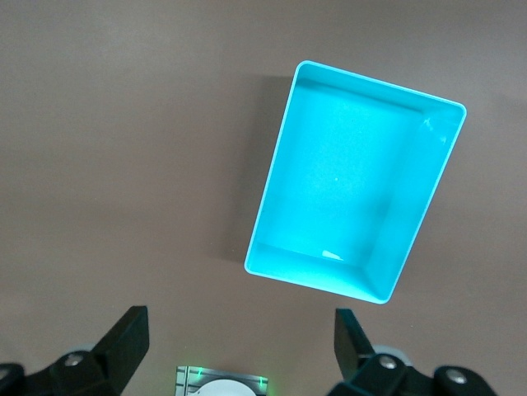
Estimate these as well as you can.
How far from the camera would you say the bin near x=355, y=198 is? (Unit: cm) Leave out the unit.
56.5
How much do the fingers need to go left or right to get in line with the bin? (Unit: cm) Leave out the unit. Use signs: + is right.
17.4
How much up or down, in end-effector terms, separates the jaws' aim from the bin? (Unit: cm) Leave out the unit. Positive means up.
1.5
